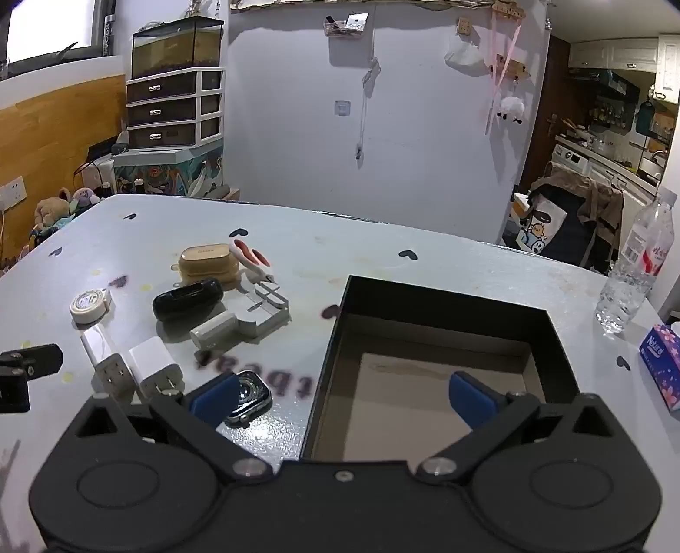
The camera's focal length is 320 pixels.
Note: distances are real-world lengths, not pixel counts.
Find the distance between the spot at (303, 410) and the spot at (572, 135). A rough figure will do.

129 inches

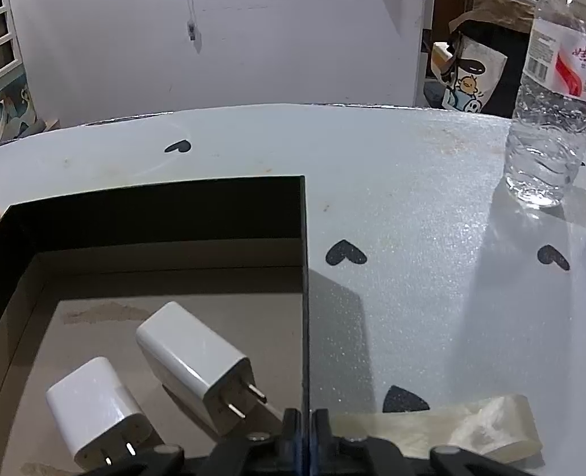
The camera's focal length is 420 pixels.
Find the distance between the spot at (166, 152) and the spot at (438, 183). A rough figure will do.

10 inches

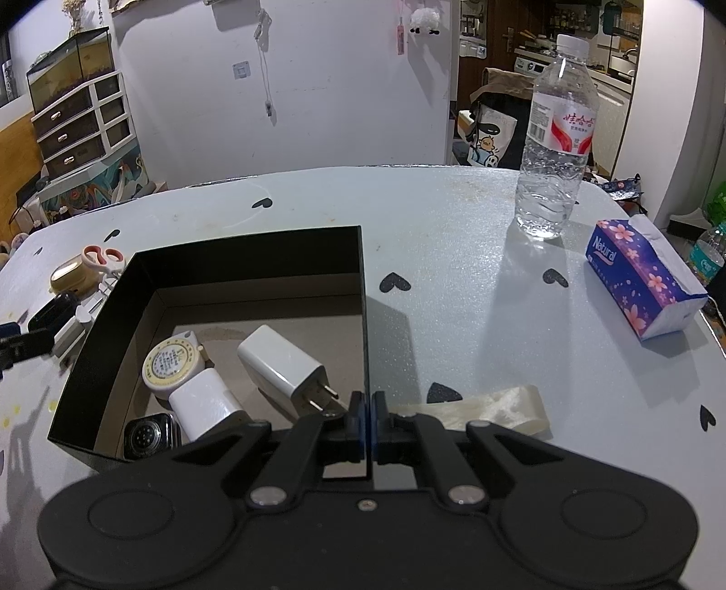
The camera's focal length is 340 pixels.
Find the distance between the spot at (314, 391) and the spot at (209, 423). A rough figure will do.

3 inches

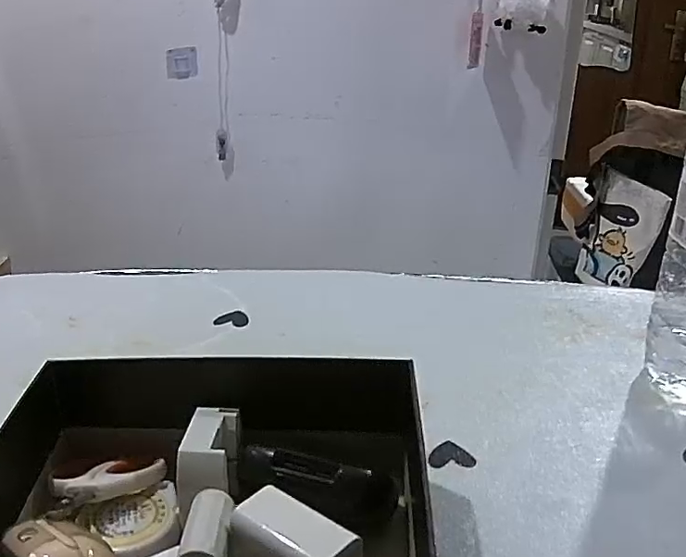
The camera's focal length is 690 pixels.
Find the distance between the spot at (377, 33) and the spot at (560, 157). A rough figure will do.

16 inches

